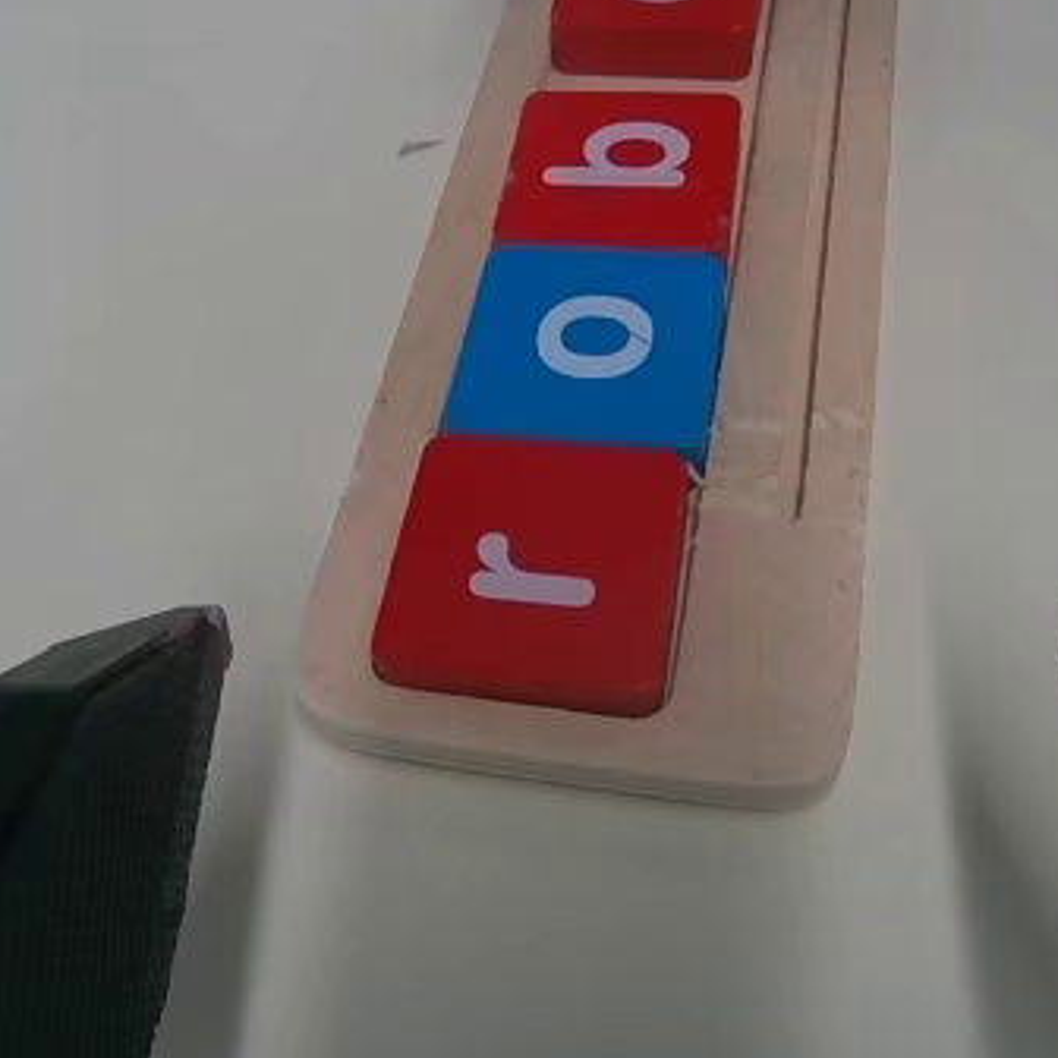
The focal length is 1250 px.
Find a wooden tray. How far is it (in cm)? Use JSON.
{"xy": [750, 732], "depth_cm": 11.8}
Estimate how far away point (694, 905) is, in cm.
12.0
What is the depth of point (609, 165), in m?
0.16
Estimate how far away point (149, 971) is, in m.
0.08
